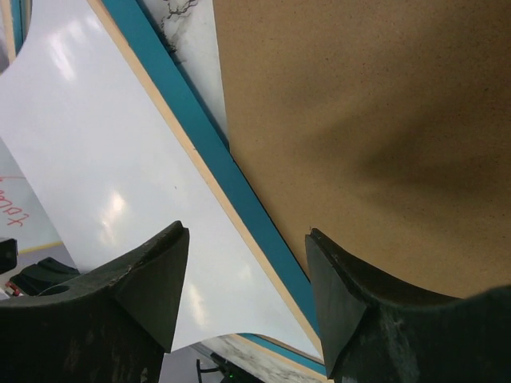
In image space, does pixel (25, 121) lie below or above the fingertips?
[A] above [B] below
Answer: [A] above
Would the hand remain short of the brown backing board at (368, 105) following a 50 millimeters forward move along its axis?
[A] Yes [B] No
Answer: [B] No
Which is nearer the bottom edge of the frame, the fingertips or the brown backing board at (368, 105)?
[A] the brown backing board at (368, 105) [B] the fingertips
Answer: [B] the fingertips
